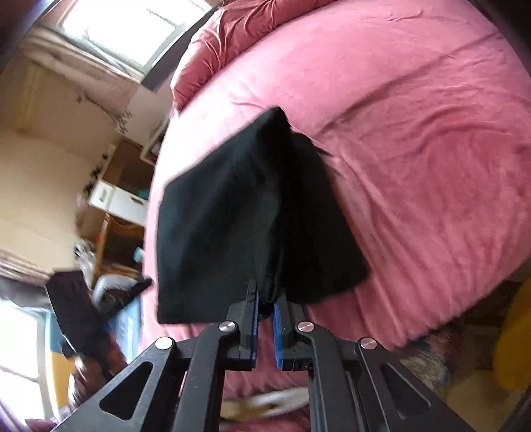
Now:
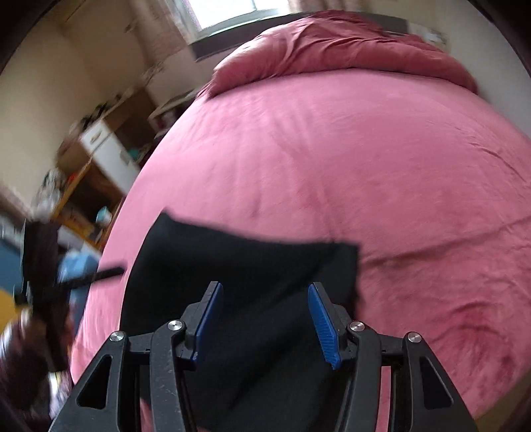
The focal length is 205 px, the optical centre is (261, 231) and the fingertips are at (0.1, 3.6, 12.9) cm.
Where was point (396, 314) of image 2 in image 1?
[365, 149]
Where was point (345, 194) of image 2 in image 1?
[288, 103]
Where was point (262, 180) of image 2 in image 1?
[232, 132]
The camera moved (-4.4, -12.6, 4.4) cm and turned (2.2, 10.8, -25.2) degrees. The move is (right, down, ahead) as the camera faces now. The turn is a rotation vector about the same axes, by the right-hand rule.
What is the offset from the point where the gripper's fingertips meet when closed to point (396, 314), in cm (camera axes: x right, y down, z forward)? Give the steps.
In image 1: (365, 149)
Lens distortion: too large to triangulate
Depth by eye ≈ 17.4 cm
Right of the camera ≈ 14.7 cm
Down from the camera ≈ 9.1 cm
From the fingertips = (right, down, depth) − fingertips = (14.7, 9.1, 17.4) − (0.1, 3.6, 12.9) = (14.6, 5.5, 4.5) cm
Is that point where the fingertips would close? no
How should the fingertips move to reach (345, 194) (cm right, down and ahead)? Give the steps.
In image 1: (288, 103)
Lens distortion: too large to triangulate
Depth by eye ≈ 27.8 cm
Right of the camera ≈ 12.2 cm
Down from the camera ≈ -5.3 cm
From the fingertips = (right, down, depth) − fingertips = (12.2, -5.3, 27.8) − (0.1, 3.6, 12.9) = (12.1, -8.9, 14.9) cm
Is that point where the fingertips would close? no
